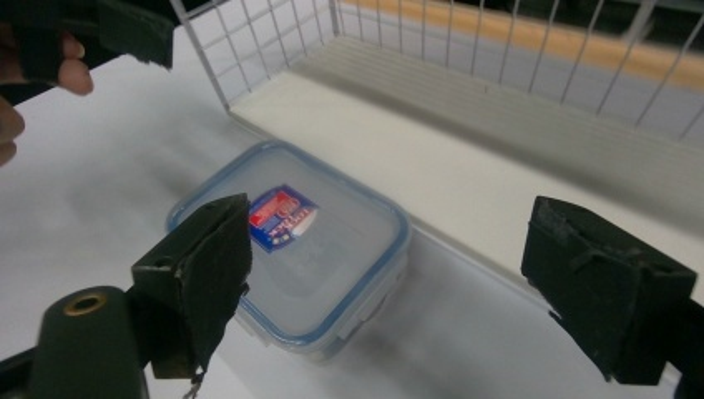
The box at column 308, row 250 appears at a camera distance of 0.181 m.
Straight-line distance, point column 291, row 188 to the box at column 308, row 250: 0.043 m.
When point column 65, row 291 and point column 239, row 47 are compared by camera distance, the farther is point column 239, row 47.
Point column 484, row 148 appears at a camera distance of 0.259 m.
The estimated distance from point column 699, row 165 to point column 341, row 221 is 0.231 m.
